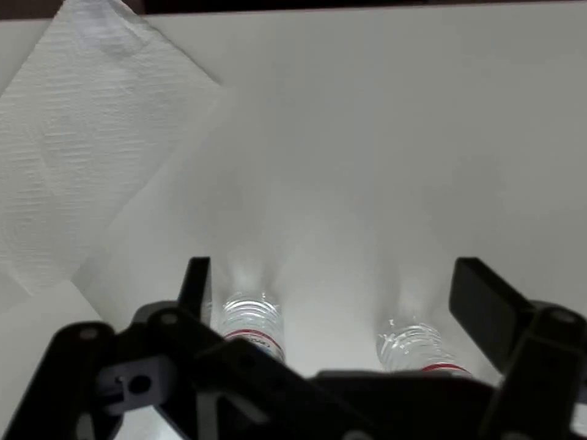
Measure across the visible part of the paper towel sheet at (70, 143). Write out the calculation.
Real size ≈ 15.1 cm
Edge pixels: (1, 96), (137, 190)
Size in pixels = √((137 - 1)² + (190 - 96)²) = 165 px
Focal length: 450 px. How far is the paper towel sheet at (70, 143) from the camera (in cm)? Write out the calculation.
Distance from the camera = focal length × real size / size in pixels = 450 × 15.1 / 165 = 41.2 cm
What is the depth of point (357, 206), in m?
0.432
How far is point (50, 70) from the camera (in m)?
0.410
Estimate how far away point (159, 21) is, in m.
0.395
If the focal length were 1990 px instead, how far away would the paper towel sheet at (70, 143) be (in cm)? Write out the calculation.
Distance from the camera = focal length × real size / size in pixels = 1990 × 15.1 / 165 = 182.1 cm
